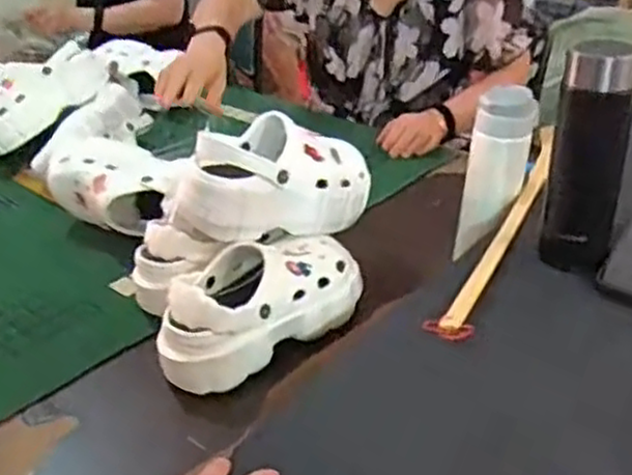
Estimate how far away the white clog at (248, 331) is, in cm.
83.1
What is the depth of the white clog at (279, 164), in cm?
89.3
